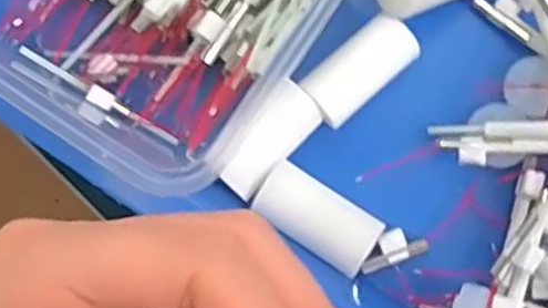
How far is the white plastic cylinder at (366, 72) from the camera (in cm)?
25.0
